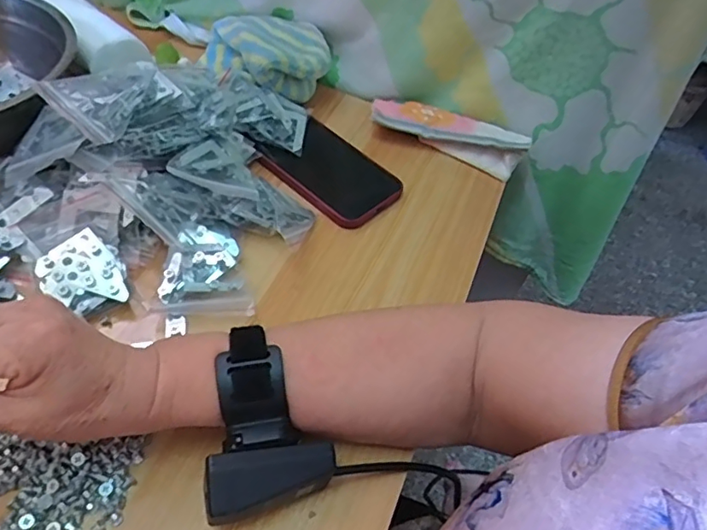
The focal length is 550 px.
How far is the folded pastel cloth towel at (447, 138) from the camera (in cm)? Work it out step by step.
Opposite edges: (371, 110), (521, 159)
Real span ~ 15.1 cm
Apparent span = sqrt((521 - 371)**2 + (159 - 110)**2) = 158 px
Depth = focal length * real span / apparent span = 550 * 15.1 / 158 = 52.6 cm
